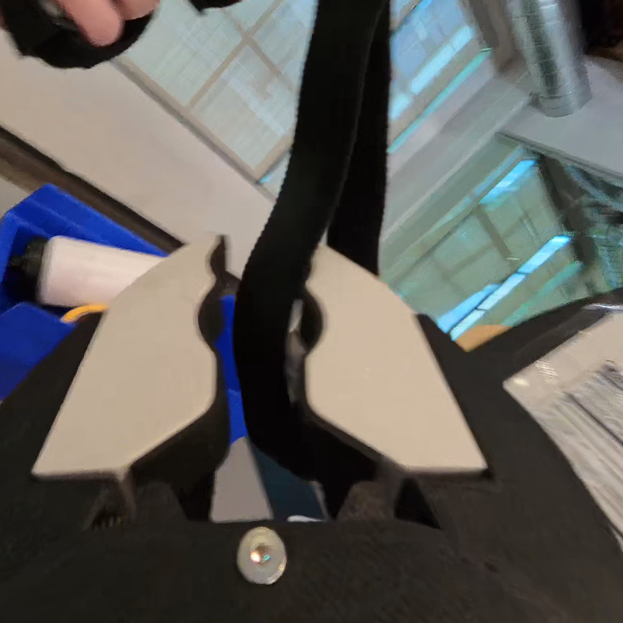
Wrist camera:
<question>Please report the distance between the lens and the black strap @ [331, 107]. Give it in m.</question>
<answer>0.104 m</answer>
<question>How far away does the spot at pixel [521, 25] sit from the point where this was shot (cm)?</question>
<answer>260.7 cm</answer>
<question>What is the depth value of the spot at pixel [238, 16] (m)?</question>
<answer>2.414 m</answer>
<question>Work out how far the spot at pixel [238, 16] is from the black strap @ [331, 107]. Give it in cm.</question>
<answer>297.9 cm</answer>
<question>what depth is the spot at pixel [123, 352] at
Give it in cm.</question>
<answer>8.2 cm</answer>
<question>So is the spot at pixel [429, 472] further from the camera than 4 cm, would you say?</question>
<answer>Yes</answer>
